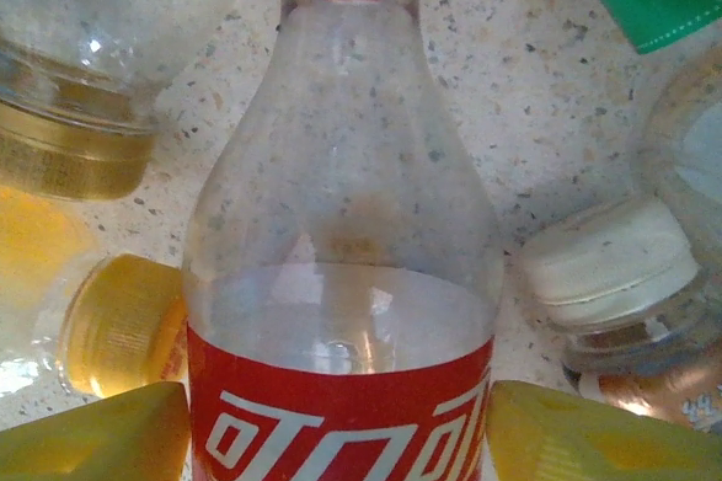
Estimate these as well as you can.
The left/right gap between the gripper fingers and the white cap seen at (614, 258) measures 2 inches to the right.
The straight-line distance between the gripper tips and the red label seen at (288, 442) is 1 inch.
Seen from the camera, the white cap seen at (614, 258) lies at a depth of 4 inches.
